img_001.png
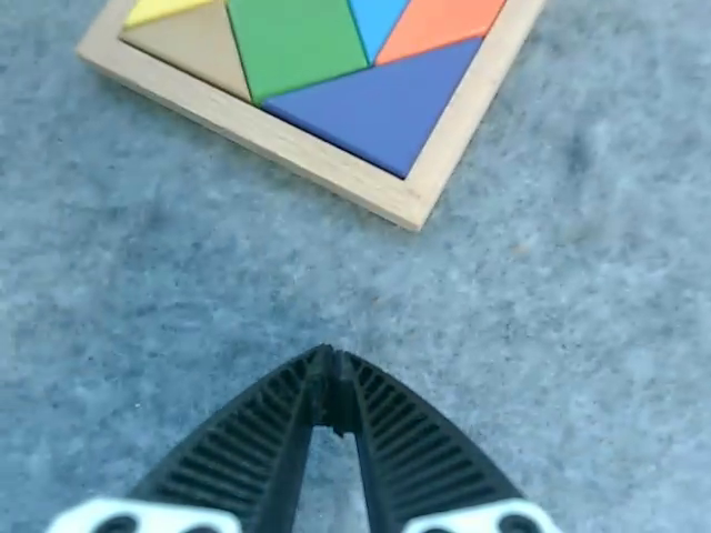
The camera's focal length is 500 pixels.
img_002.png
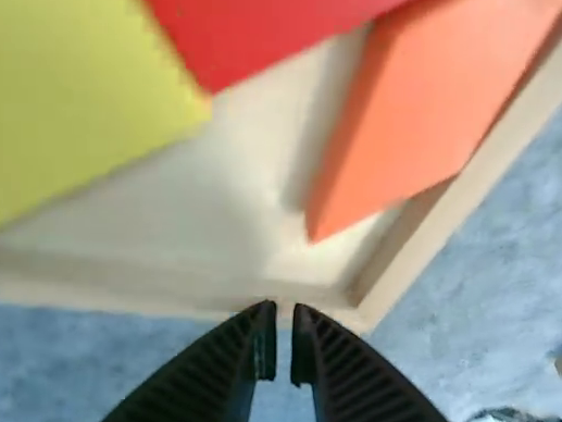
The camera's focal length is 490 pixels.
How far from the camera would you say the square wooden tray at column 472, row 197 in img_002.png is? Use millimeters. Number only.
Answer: 104
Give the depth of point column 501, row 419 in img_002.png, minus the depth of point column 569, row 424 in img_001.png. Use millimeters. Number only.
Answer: 84
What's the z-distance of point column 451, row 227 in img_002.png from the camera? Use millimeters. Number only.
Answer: 111
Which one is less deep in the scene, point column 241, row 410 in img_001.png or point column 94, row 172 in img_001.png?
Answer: point column 241, row 410 in img_001.png
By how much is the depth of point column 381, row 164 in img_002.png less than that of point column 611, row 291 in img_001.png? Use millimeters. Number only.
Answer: 46
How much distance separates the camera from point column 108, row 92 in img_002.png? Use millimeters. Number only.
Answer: 77
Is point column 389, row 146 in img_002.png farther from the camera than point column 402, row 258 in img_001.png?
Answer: no
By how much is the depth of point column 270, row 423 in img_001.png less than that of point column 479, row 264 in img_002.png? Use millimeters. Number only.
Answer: 38
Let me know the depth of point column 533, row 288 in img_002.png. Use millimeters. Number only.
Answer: 148
